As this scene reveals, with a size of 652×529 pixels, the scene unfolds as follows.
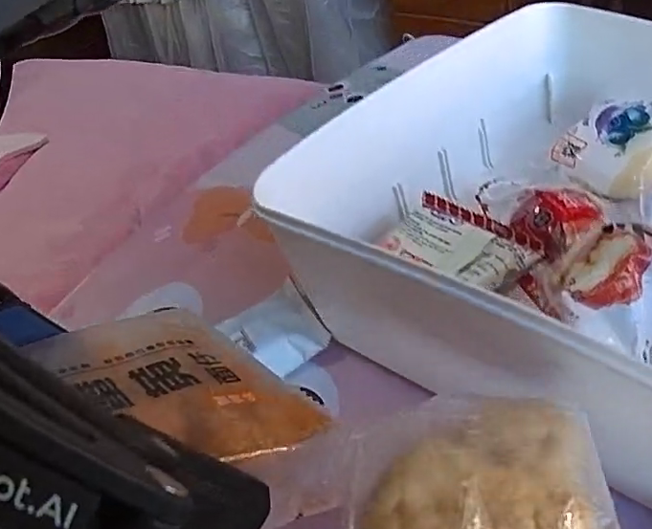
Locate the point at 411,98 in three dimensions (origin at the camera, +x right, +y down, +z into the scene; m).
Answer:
(0.038, -0.084, 0.285)

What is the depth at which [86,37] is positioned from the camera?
250.4 cm

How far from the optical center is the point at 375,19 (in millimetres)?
1495

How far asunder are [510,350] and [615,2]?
4.879ft

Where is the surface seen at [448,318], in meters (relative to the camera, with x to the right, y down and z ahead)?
(0.038, 0.017, 0.180)

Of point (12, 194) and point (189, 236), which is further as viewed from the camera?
point (12, 194)

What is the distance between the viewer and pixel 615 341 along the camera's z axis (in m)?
0.178

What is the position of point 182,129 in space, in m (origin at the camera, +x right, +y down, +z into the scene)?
(-0.215, -0.203, 0.832)

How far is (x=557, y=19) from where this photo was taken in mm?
328

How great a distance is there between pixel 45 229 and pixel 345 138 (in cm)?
64.8

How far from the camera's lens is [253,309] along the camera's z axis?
291mm

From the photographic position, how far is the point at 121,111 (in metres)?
0.997

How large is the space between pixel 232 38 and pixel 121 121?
2.900 ft

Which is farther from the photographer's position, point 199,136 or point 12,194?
point 12,194

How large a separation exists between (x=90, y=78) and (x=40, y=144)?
0.286 meters

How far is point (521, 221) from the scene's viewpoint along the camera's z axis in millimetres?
267

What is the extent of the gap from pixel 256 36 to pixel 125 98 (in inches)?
30.00

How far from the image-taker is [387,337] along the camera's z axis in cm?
22.8

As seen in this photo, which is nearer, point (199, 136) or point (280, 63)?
point (199, 136)

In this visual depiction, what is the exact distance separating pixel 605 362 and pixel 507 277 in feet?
0.371

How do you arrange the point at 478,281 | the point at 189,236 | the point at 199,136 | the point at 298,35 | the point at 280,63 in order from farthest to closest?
the point at 280,63, the point at 298,35, the point at 199,136, the point at 189,236, the point at 478,281

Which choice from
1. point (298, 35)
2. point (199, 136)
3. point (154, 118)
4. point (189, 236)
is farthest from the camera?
point (298, 35)

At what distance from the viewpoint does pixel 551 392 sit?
16.7 cm
